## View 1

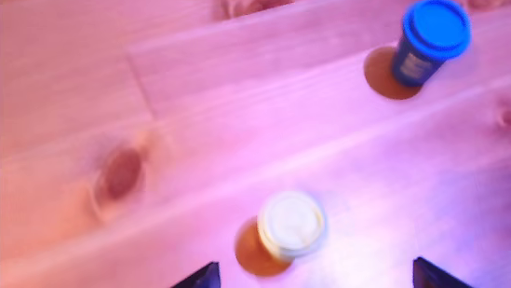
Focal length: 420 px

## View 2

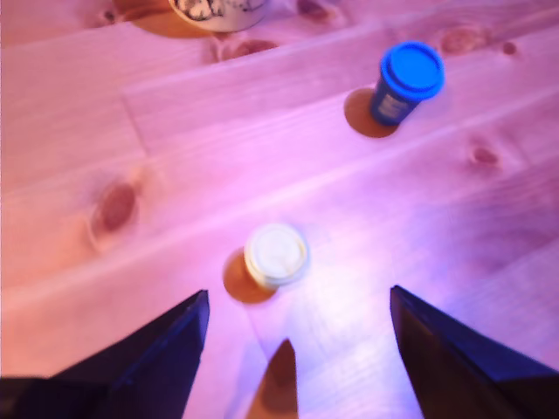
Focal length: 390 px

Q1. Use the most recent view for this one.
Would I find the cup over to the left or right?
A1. right

